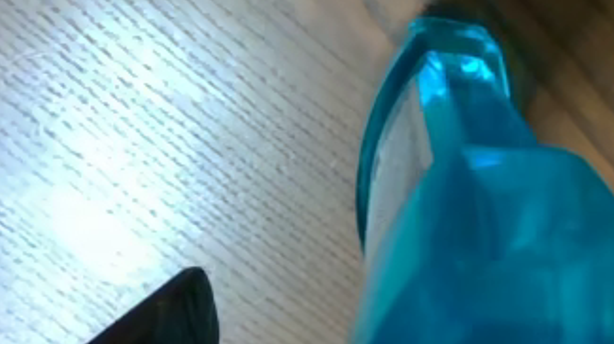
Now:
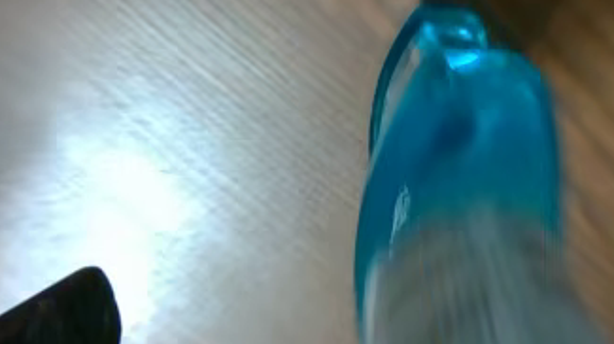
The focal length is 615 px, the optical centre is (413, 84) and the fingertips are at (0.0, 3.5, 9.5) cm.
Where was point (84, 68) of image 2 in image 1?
[4, 89]
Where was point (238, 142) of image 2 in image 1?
[197, 178]
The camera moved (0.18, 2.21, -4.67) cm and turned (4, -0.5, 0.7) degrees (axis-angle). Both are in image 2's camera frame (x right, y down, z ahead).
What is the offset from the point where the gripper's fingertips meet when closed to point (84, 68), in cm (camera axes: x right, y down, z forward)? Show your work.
Same point in image 1: (4, 89)
Lens distortion: small
Corrected for the turn = (4, 89) rotated by (-4, 0.5, -0.7) degrees = (11, 137)
Parallax in x = 11 - 84 = -73 px
Pixels from centre = 11 - 413 = -402 px
Depth = (focal length * move right - pixels from centre * move ahead) / parallax = (615 * 0.18 - (-402) * (-4.67)) / (-73) = (110.7 - 1877.34) / (-73) = -1766.64 / (-73) = 24.2 cm
Right of the camera: about -13.1 cm
Down from the camera: about -0.6 cm
From the fingertips = (right, down, depth) - fingertips = (-13.1, -0.6, 24.2) - (0.0, 3.5, 9.5) = (-13.1, -4.1, 14.7) cm
Is that point where the fingertips would close? no
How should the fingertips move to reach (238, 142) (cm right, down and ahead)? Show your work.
Same point in image 1: (197, 178)
Lens distortion: small
Corrected for the turn = (197, 178) rotated by (-4, 0.5, -0.7) degrees = (202, 225)
Parallax in y = 225 - 142 = 83 px
Pixels from centre = 225 - 84 = 141 px
Depth = (focal length * move down - pixels from centre * move ahead) / parallax = (615 * 2.21 - 141 * (-4.67)) / 83 = (1359.15 - (-658.47)) / 83 = 2017.62 / 83 = 24.3 cm
Right of the camera = (x - centre x) * depth / focal length = (238 - 413) * 24.3 / 615 = -6.9 cm
Down from the camera = (y - centre y) * depth / focal length = (142 - 84) * 24.3 / 615 = 2.3 cm
From the fingertips = (right, down, depth) - fingertips = (-6.9, 2.3, 24.3) - (0.0, 3.5, 9.5) = (-6.9, -1.2, 14.8) cm
Is that point where the fingertips would close? no
